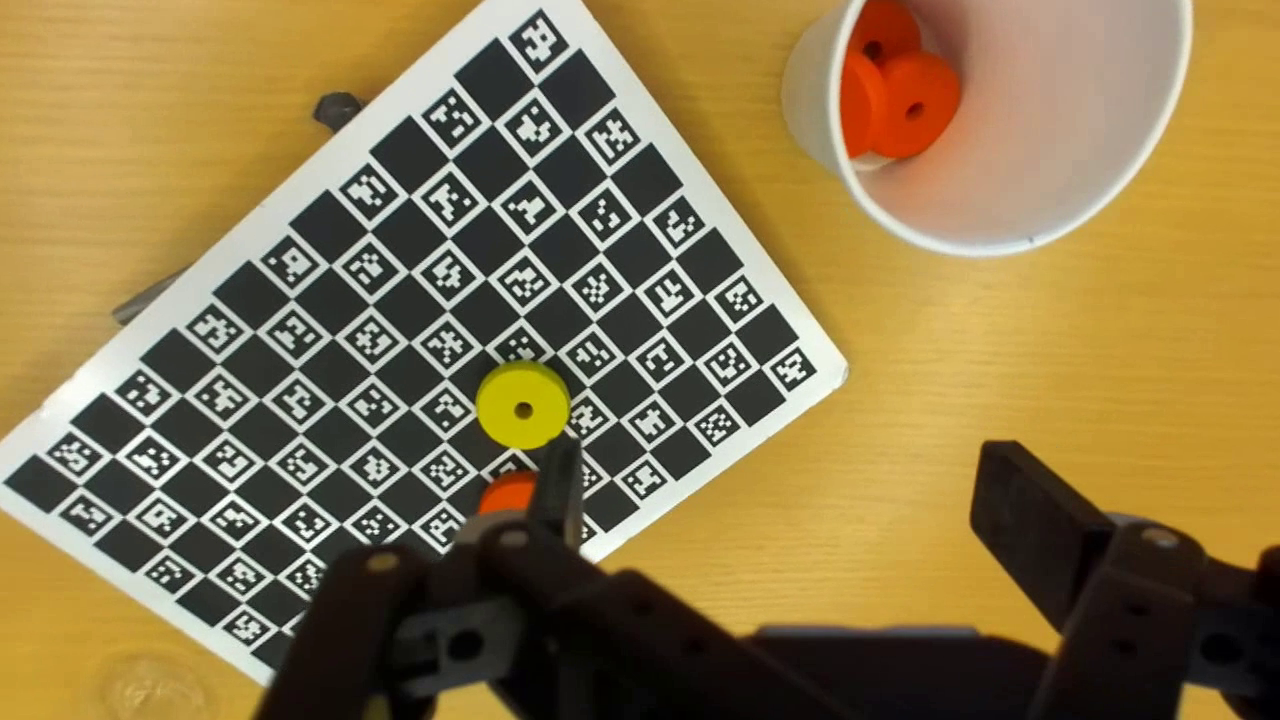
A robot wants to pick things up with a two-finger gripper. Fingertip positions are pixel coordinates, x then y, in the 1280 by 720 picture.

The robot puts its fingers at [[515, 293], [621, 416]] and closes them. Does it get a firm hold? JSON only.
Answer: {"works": false, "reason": "slips"}

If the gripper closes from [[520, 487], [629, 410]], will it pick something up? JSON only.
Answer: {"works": false, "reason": "misses"}

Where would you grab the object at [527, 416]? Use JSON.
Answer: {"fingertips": [[451, 390], [594, 403]]}

